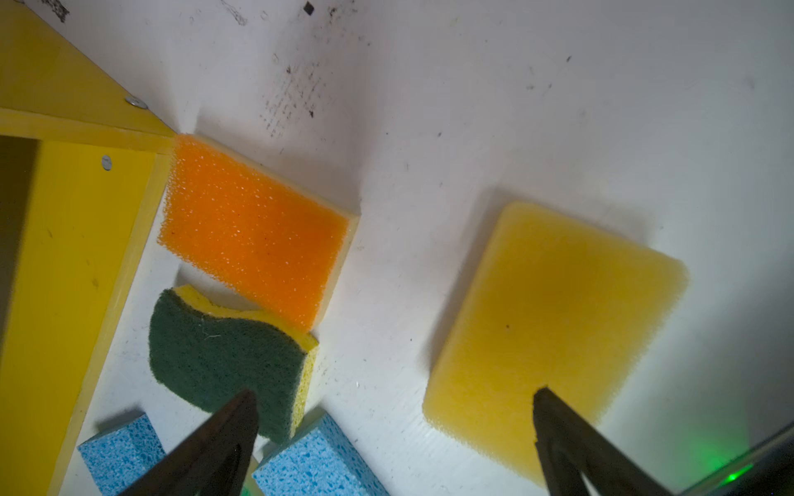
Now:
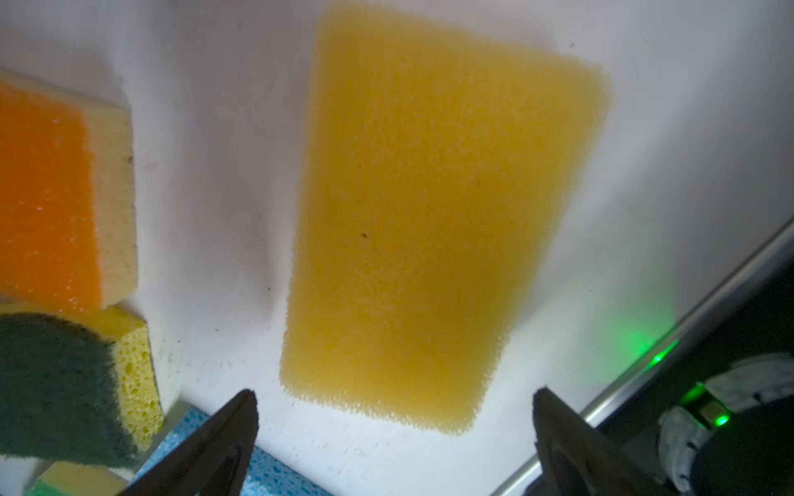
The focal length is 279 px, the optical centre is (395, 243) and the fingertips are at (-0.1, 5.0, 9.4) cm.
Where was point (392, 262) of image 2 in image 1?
[523, 347]
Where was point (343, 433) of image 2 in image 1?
[435, 468]
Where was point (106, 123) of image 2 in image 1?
[352, 225]
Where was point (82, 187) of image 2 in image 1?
[330, 258]
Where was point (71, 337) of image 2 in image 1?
[288, 344]
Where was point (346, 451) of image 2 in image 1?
[433, 486]
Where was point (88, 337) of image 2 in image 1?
[296, 346]
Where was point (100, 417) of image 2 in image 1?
[288, 403]
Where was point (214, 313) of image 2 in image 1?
[366, 347]
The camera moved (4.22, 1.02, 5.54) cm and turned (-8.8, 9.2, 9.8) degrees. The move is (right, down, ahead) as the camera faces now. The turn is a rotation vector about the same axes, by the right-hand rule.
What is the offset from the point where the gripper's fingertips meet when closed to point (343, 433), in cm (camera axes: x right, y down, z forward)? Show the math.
Match in image 1: (435, 468)
Lens distortion: small
Without the rotation = (435, 468) rotated by (8.8, -9.2, -9.8) degrees = (418, 396)
Parallax in x = 418 − 343 = 75 px
Pixels from centre = 418 − 395 = 23 px
Depth = (focal length × move right − pixels from centre × move ahead) / parallax = (279 × 4.22 − 23 × 5.54) / 75 = (1177.38 − 127.42) / 75 = 1049.96 / 75 = 14.0 cm
Right of the camera ≈ -2.7 cm
Down from the camera ≈ 9.0 cm
Offset = (right, down, depth) − fingertips = (-2.7, 9.0, 14.0) − (-0.1, 5.0, 9.4) = (-2.6, 4.0, 4.6) cm
Between the fingers? no
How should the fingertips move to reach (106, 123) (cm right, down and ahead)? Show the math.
Match in image 1: (352, 225)
Lens distortion: small
Without the rotation = (352, 225) rotated by (8.8, -9.2, -9.8) degrees = (297, 192)
Parallax in x = 297 − 106 = 191 px
Pixels from centre = 297 − 395 = -98 px
Depth = (focal length × move right − pixels from centre × move ahead) / parallax = (279 × 4.22 − (-98) × 5.54) / 191 = (1177.38 − (-542.92)) / 191 = 1720.3 / 191 = 9.0 cm
Right of the camera ≈ -9.4 cm
Down from the camera ≈ -3.6 cm
Offset = (right, down, depth) − fingertips = (-9.4, -3.6, 9.0) − (-0.1, 5.0, 9.4) = (-9.3, -8.6, -0.4) cm
Between the fingers? no
